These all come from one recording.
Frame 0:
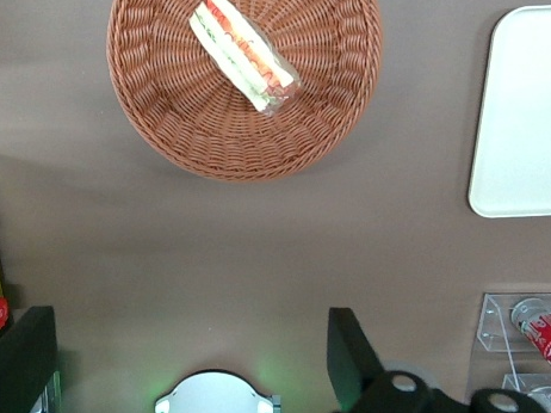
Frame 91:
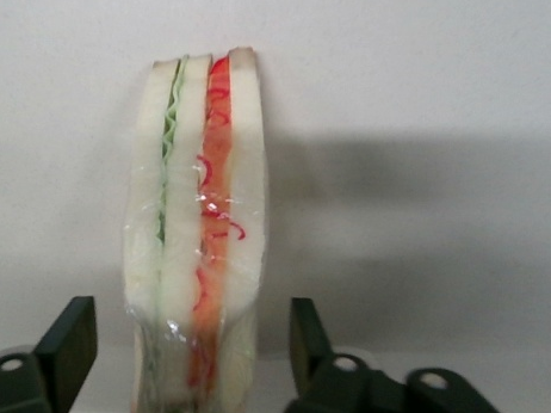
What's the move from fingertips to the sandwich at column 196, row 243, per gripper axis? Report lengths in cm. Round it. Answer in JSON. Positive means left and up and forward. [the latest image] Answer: {"left_cm": 0, "up_cm": 3, "forward_cm": -1}
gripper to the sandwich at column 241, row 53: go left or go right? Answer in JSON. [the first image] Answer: {"value": "right"}
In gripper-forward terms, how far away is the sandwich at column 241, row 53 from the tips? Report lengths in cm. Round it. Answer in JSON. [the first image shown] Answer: {"value_cm": 31}
